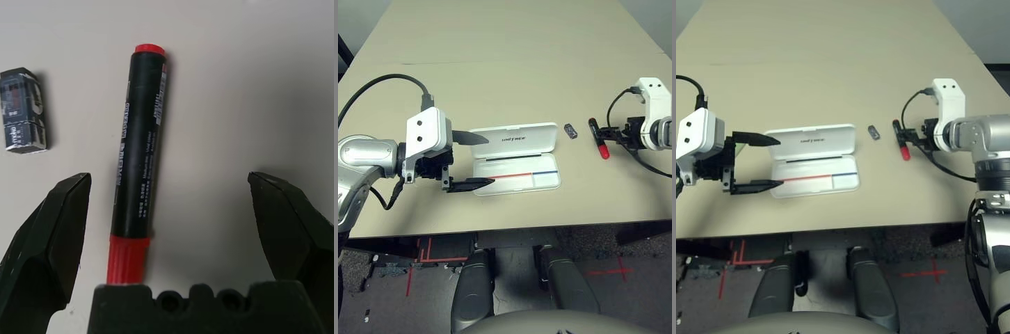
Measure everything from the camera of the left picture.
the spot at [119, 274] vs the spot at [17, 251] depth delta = 5.1 centimetres
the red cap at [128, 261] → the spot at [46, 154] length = 7.1 centimetres
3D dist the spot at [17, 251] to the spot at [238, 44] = 13.0 centimetres
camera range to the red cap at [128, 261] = 12.4 centimetres
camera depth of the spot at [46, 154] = 14.3 centimetres
